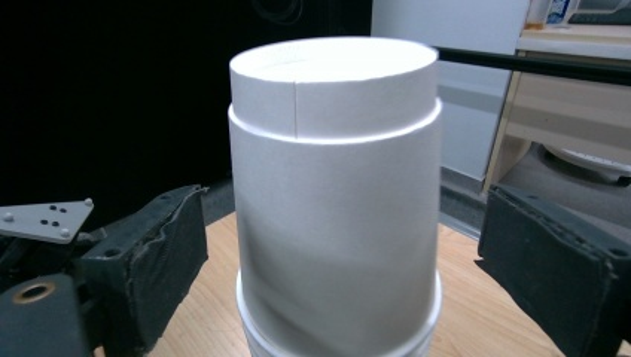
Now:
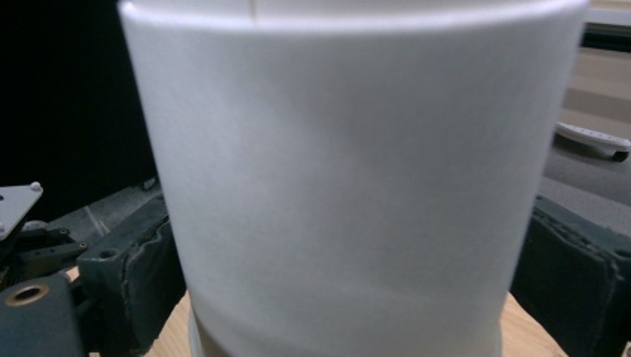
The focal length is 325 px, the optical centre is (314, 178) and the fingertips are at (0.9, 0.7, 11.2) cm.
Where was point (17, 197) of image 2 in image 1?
[75, 210]
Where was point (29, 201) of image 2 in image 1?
[84, 214]
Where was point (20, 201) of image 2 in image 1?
[78, 213]
